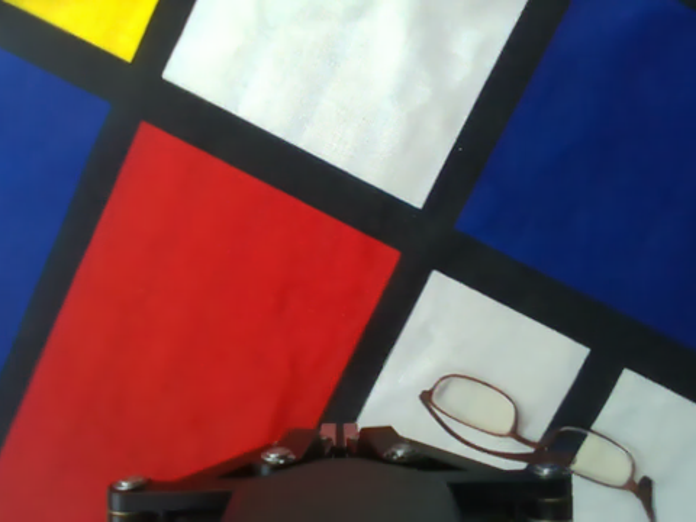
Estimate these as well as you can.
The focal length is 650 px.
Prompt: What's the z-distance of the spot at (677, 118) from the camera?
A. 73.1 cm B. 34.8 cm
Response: B. 34.8 cm

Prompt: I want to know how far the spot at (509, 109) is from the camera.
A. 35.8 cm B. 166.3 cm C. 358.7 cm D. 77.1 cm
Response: A. 35.8 cm

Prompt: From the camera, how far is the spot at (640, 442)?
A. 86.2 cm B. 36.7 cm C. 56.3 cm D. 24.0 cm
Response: B. 36.7 cm

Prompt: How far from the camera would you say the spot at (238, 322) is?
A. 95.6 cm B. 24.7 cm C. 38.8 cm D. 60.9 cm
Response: C. 38.8 cm

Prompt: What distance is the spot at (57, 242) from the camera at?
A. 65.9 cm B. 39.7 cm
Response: B. 39.7 cm

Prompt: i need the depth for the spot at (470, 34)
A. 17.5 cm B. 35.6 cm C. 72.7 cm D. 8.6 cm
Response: B. 35.6 cm

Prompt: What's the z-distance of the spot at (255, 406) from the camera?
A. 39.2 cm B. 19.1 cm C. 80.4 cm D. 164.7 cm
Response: A. 39.2 cm

